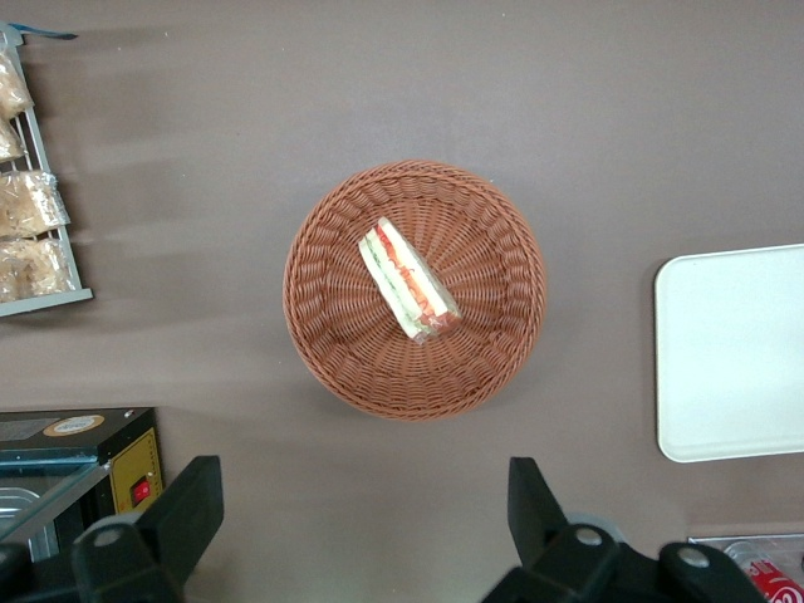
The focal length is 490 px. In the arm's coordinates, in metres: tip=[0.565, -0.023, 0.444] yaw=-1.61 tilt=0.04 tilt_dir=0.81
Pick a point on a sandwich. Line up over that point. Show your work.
Sandwich: at (407, 282)
Spot straight below the gripper: (401, 315)
Error right in the image ~ 0.006 m
Error up in the image ~ 0.032 m
Image right, in the arm's axes = (cos(yaw), sin(yaw)) = (cos(-1.61), sin(-1.61)) = (-0.039, -0.999)
Image up, in the arm's axes = (-sin(yaw), cos(yaw)) = (0.999, -0.039)
Move = error right * image right + error up * image up = 0.006 * (-0.039, -0.999) + 0.032 * (0.999, -0.039) = (0.032, -0.007) m
New position = tip + move = (0.565, -0.023) + (0.032, -0.007) = (0.597, -0.030) m
Distance to move = sqrt(0.032**2 + (-0.007)**2) = 0.033 m
Lined up already (within 0.02 m)? 0.033 >= 0.02, so no
